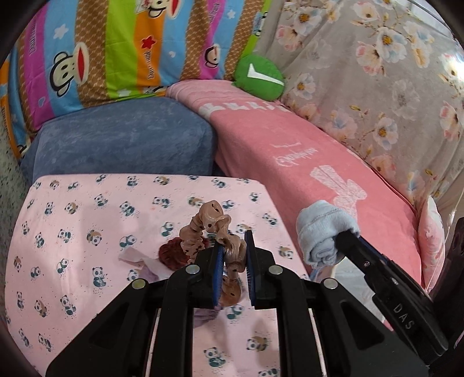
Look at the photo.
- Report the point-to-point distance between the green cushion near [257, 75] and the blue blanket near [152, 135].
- Approximately 31.2 in
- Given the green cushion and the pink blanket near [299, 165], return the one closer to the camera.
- The pink blanket
